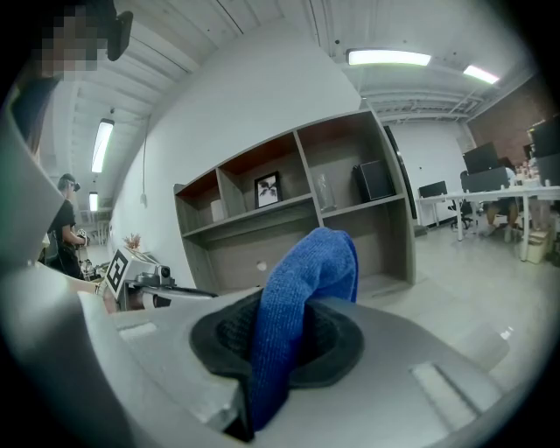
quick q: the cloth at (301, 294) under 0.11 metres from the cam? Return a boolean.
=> True
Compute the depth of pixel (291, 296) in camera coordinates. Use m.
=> ~0.073 metres.
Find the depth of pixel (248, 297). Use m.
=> ~0.085 metres.
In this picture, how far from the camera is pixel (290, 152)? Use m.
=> ~0.485 metres.
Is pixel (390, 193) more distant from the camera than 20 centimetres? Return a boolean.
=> True
